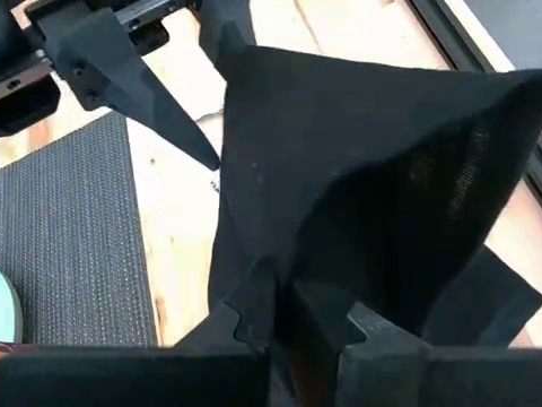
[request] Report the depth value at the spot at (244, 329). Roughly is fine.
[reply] Close to 6 centimeters.
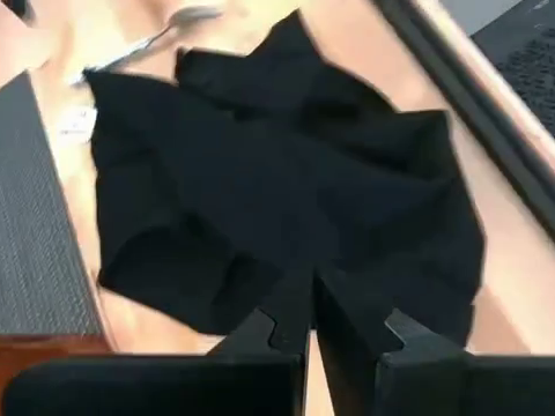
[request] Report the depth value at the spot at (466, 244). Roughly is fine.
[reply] Close to 25 centimeters.
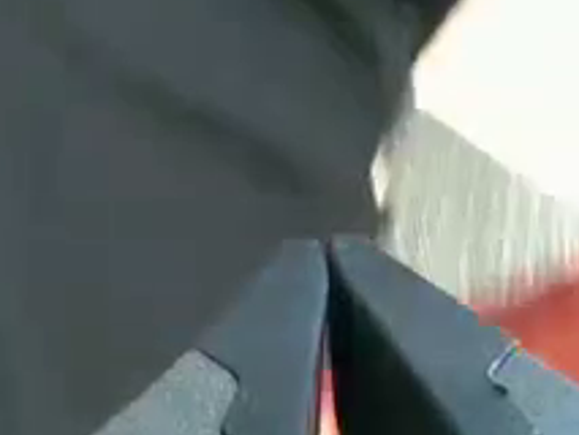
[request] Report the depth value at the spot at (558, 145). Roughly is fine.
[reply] Close to 43 centimeters.
